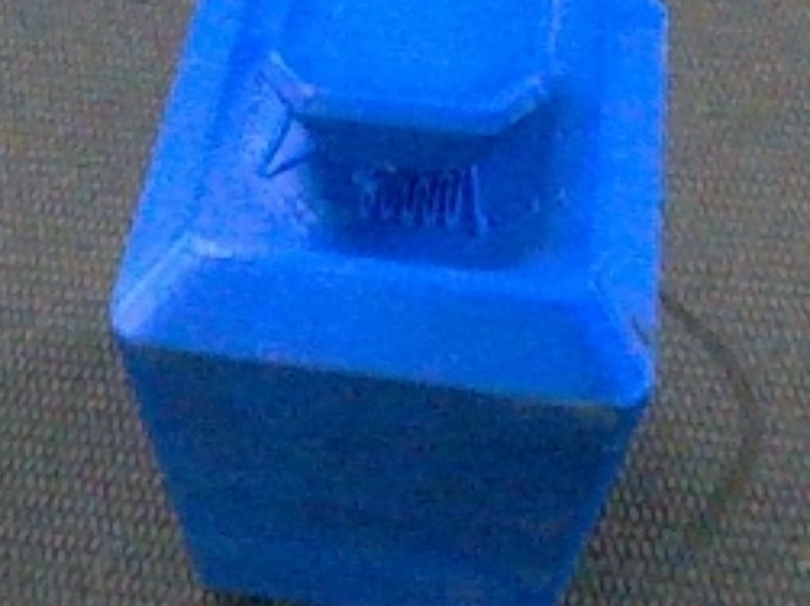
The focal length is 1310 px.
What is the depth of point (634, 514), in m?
0.178
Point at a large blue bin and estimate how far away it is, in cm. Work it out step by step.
Pixel: (392, 282)
Edge pixels: (138, 218), (657, 302)
Apparent size = √((657 − 138)² + (302 − 218)²) = 526 px
Actual size ≈ 4.6 cm
Distance from the camera = focal length × actual size / apparent size = 1310 × 4.6 / 526 = 11.5 cm
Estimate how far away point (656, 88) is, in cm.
12.0
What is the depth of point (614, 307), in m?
0.108
